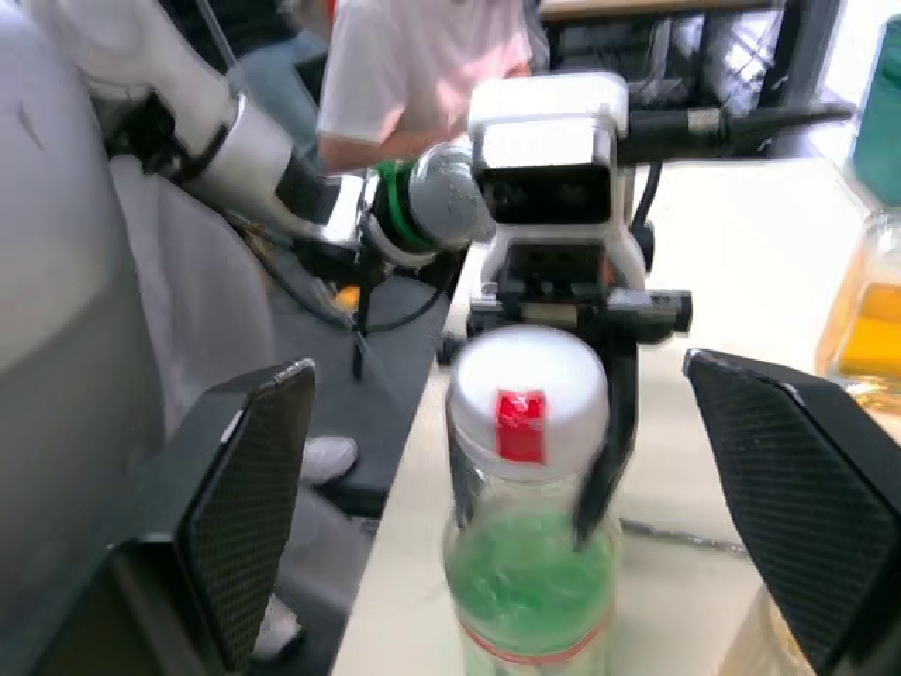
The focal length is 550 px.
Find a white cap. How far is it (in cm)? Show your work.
Location: (530, 383)
Edges: (449, 403), (607, 403)
Size in pixels = 607 - 449 = 158 px
Physical size ≈ 3.7 cm
Distance = focal length × physical size / size in pixels = 550 × 3.7 / 158 = 12.9 cm
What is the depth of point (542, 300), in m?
0.20
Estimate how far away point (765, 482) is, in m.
0.08
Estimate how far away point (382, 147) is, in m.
0.94
